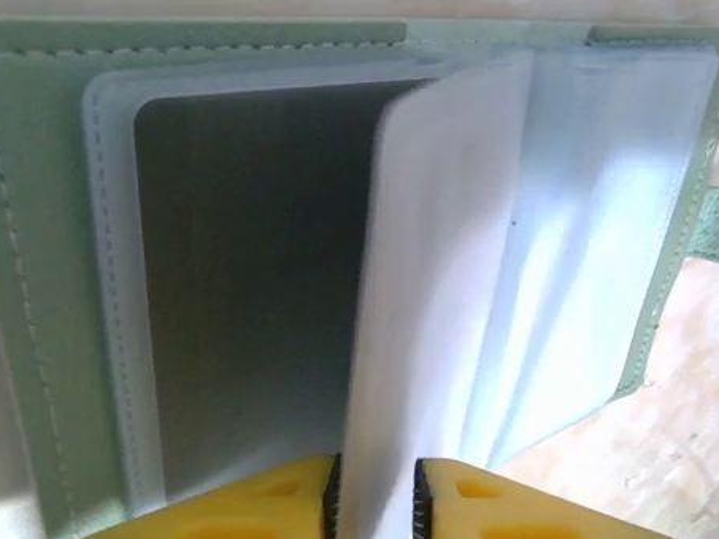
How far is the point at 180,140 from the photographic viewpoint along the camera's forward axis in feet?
0.25

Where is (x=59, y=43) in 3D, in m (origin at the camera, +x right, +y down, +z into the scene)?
(-0.033, -0.025, 0.068)

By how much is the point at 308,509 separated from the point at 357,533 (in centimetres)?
2.0

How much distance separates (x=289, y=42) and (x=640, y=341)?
137 mm

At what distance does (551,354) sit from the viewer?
0.15 metres

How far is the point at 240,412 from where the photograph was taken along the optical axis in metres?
0.10

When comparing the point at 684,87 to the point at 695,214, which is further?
the point at 695,214

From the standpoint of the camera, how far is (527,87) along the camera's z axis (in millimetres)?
106

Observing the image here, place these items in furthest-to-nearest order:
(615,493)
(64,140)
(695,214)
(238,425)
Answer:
(615,493), (695,214), (238,425), (64,140)

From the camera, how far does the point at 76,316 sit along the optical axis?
3.15 inches

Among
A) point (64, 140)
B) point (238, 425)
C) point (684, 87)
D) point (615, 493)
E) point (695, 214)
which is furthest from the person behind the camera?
point (615, 493)

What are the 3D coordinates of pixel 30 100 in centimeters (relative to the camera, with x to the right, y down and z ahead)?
(-3.6, -1.8, 6.8)

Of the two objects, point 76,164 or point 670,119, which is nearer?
point 76,164

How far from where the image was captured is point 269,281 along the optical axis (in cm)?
9.3

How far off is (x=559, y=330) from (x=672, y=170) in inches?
1.83

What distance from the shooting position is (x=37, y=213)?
7.3cm

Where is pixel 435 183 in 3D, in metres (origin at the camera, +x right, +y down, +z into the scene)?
(0.012, -0.013, 0.096)

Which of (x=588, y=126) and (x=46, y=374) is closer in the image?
(x=46, y=374)

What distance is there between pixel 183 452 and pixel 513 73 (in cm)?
8.0

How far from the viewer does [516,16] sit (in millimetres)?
105

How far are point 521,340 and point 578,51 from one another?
0.06 meters

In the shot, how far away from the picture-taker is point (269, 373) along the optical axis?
100 millimetres

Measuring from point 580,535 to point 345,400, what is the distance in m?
0.05
